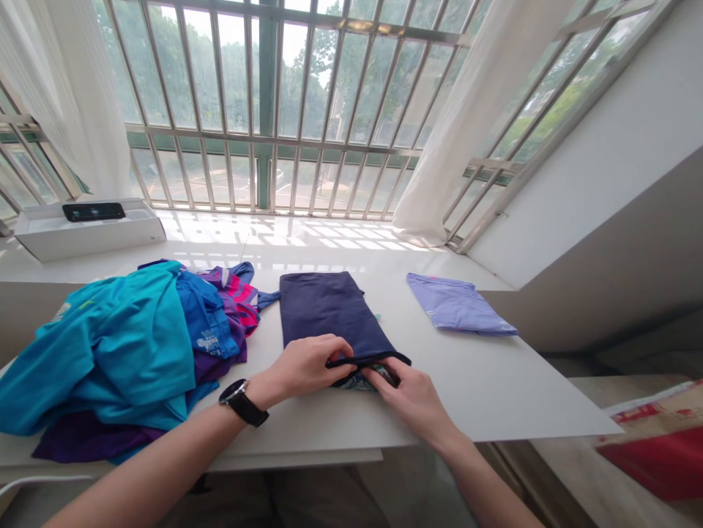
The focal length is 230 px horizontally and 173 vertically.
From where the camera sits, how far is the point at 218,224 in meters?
1.117

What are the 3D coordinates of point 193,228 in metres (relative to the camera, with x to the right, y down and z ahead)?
(-0.861, -0.258, 1.086)

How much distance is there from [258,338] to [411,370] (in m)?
0.261

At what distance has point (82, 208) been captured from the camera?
60.4 centimetres

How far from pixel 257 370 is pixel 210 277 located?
264 mm

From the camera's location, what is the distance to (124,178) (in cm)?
74.9

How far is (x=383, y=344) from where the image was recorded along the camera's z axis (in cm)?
44.3

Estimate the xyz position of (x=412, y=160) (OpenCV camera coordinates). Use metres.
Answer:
(0.262, -0.621, 1.113)

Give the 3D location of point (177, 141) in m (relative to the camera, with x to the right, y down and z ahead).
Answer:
(-0.680, -0.638, 0.763)

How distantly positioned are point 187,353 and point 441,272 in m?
1.141

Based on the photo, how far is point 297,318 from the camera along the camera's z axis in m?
0.440

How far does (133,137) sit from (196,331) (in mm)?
1163

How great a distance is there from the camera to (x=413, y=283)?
2.148 feet

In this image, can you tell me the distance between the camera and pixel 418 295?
0.613m

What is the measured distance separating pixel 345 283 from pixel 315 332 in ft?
0.650

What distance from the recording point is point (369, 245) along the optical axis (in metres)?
1.012

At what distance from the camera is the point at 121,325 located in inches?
9.89
